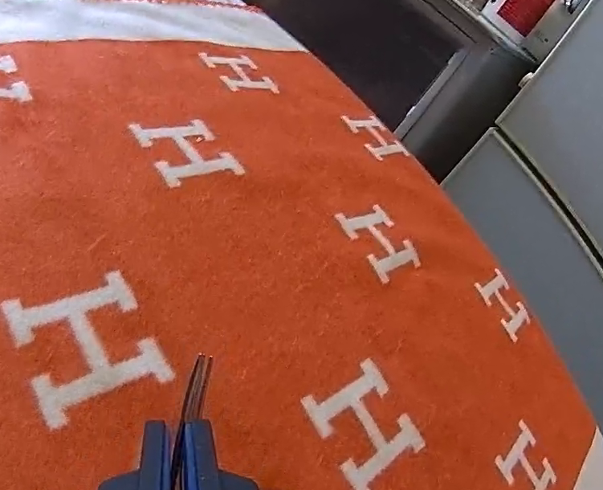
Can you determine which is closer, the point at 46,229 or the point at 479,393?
the point at 46,229

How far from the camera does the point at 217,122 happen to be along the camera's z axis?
263 millimetres

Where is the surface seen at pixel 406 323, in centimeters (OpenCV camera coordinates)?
(5.3, 3.6, 23.8)

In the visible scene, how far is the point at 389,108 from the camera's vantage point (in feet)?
2.526

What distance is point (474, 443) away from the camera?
21.3cm

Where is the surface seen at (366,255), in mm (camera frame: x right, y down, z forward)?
(34, 5, 253)

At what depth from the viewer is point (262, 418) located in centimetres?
16.0

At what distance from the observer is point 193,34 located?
33.1cm

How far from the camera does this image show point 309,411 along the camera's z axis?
173 mm

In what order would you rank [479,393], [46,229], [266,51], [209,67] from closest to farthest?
[46,229] → [479,393] → [209,67] → [266,51]

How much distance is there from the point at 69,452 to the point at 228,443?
0.051 metres

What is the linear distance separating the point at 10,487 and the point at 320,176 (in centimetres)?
22.3

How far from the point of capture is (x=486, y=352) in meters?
0.265

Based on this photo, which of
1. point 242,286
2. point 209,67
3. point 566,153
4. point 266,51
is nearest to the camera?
point 242,286

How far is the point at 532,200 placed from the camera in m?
0.660

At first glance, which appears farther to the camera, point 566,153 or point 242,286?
point 566,153

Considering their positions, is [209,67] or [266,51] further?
[266,51]

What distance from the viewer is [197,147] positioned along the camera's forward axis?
238 millimetres

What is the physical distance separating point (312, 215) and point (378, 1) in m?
0.620

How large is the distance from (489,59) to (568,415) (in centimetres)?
52.2

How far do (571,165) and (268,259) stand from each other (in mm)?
588

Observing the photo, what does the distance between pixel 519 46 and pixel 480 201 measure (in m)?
0.288

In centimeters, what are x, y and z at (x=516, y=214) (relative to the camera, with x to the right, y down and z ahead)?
(31.9, -5.3, 67.8)
